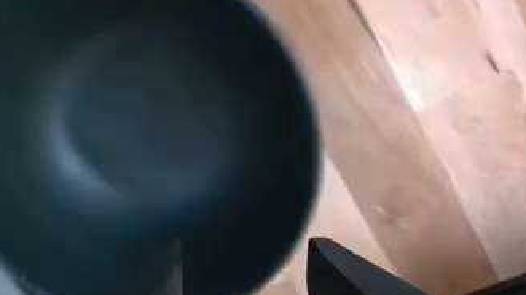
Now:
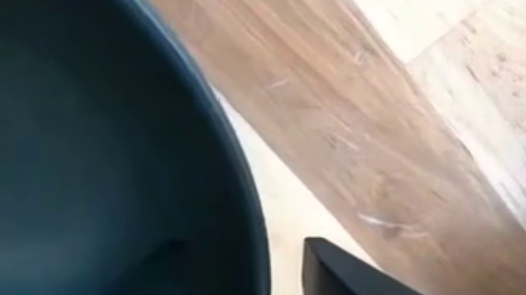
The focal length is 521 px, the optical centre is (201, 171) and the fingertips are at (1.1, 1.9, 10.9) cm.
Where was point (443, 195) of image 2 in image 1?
[428, 203]
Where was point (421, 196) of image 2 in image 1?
[413, 201]
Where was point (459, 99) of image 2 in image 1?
[446, 141]
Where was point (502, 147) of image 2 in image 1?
[470, 178]
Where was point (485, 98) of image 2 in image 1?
[463, 144]
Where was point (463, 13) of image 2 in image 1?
[455, 90]
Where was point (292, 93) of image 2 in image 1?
[343, 115]
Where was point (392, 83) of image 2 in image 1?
[406, 123]
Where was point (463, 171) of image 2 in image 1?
[443, 189]
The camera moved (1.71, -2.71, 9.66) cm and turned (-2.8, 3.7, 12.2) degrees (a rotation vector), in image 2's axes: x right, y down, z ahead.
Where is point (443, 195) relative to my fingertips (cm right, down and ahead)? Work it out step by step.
Same point in image 1: (428, 203)
Lens distortion: small
With the camera's turn undone = (428, 203) rotated by (2.8, -3.7, -12.2) degrees = (388, 133)
Parallax in y = 133 - 195 = -62 px
Pixels from centre = 133 - 171 = -38 px
Depth = (focal length * move down - pixels from centre * move ahead) / parallax = (521 * (-2.71) - (-38) * 9.66) / (-62) = (-1411.91 - (-367.08)) / (-62) = -1044.83 / (-62) = 16.9 cm
Right of the camera = (x - centre x) * depth / focal length = (443 - 201) * 16.9 / 521 = 7.8 cm
Down from the camera = (y - centre y) * depth / focal length = (195 - 171) * 16.9 / 521 = 0.8 cm
Offset = (right, down, depth) - fingertips = (7.8, 0.8, 16.9) - (1.1, 1.9, 10.9) = (6.7, -1.1, 6.0) cm
Is that point where the fingertips would close? no
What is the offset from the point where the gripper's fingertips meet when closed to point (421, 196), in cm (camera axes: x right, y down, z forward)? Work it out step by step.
Same point in image 1: (413, 201)
Lens distortion: small
With the camera's turn undone = (413, 201) rotated by (2.8, -3.7, -12.2) degrees = (374, 134)
Parallax in y = 134 - 196 = -62 px
Pixels from centre = 134 - 171 = -37 px
Depth = (focal length * move down - pixels from centre * move ahead) / parallax = (521 * (-2.71) - (-37) * 9.66) / (-62) = (-1411.91 - (-357.42)) / (-62) = -1054.49 / (-62) = 17.0 cm
Right of the camera = (x - centre x) * depth / focal length = (421 - 201) * 17.0 / 521 = 7.2 cm
Down from the camera = (y - centre y) * depth / focal length = (196 - 171) * 17.0 / 521 = 0.8 cm
Offset = (right, down, depth) - fingertips = (7.2, 0.8, 17.0) - (1.1, 1.9, 10.9) = (6.1, -1.1, 6.1) cm
Is that point where the fingertips would close? no
